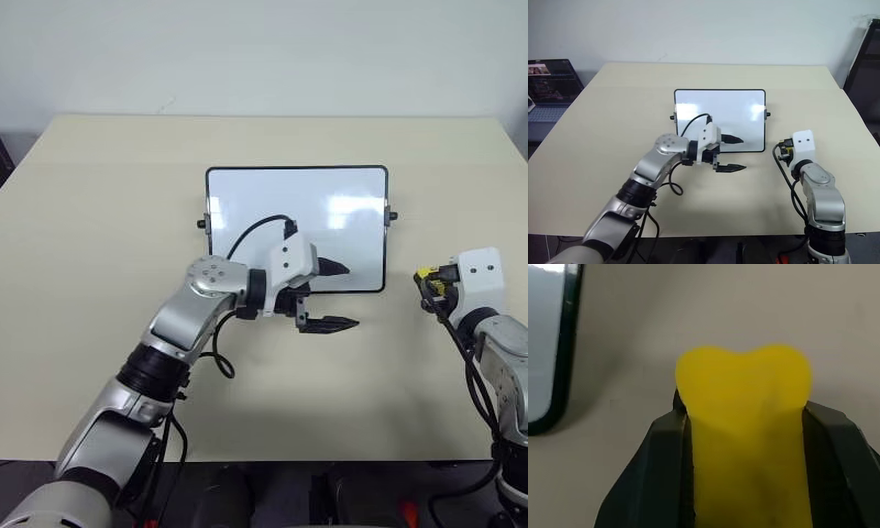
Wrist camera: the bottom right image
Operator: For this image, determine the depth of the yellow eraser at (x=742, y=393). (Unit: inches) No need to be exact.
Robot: In this image, the depth of the yellow eraser at (x=742, y=393) is roughly 4in.
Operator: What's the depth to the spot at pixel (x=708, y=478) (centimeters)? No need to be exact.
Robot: In camera coordinates, the spot at pixel (x=708, y=478) has a depth of 9cm.
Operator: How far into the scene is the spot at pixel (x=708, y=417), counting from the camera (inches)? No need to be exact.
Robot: Measured from the camera, the spot at pixel (x=708, y=417) is 4in away.
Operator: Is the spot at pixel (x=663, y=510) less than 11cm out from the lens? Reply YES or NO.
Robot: YES.
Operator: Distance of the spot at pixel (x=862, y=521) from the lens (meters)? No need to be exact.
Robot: The camera sees the spot at pixel (x=862, y=521) at a depth of 0.06m.
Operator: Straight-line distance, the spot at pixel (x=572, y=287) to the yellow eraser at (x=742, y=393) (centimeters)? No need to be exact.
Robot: The distance of the spot at pixel (x=572, y=287) from the yellow eraser at (x=742, y=393) is about 6cm.
